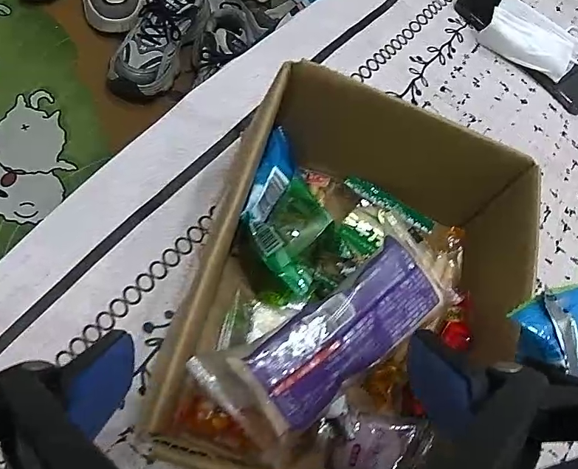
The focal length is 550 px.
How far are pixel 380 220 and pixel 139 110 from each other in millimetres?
652

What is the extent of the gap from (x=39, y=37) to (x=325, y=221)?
2.720 feet

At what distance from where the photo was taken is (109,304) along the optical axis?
0.30 meters

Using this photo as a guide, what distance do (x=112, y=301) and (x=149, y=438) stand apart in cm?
11.8

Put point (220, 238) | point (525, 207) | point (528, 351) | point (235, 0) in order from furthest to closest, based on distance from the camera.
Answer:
point (235, 0) → point (525, 207) → point (220, 238) → point (528, 351)

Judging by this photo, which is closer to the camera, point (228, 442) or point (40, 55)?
point (228, 442)

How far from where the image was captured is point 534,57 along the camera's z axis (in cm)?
43.8

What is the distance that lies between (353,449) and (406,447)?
2.9 centimetres

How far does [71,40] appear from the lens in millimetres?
894

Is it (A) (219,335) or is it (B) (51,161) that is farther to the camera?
(B) (51,161)

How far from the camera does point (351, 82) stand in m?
0.29

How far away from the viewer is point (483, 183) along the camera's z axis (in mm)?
320

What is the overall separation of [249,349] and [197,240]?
100 mm

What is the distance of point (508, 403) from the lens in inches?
3.36

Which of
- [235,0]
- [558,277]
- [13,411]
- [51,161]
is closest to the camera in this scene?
[13,411]

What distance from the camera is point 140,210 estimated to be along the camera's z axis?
32.0 cm

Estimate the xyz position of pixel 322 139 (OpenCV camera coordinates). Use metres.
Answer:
(0.021, -0.057, 0.328)

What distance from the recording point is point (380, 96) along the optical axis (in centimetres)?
28.8

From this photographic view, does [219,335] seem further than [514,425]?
Yes

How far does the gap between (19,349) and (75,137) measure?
62.9cm

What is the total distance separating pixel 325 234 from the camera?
0.30m

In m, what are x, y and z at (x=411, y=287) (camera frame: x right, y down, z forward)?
(0.061, 0.027, 0.270)

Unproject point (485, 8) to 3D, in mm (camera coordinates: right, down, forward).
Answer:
(191, -215, 472)
